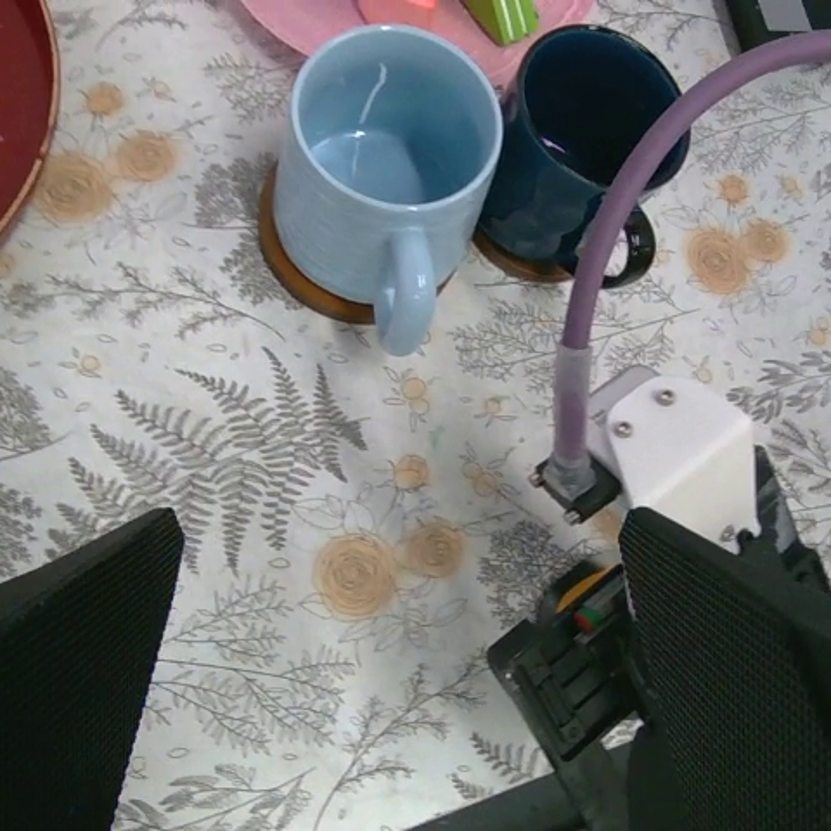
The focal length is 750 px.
hey, in this photo is the light-blue cup at (393, 139) on the left or right side of the dark-blue cup at (592, 90)? Format: JSON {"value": "left"}
Does pushing the gripper 200 mm ahead make its fingertips overshoot the dark-blue cup at (592, 90)? Format: JSON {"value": false}
So if the arm pushes the gripper 100 mm forward, do the fingertips end up past the light-blue cup at (393, 139) or not? Format: JSON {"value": false}
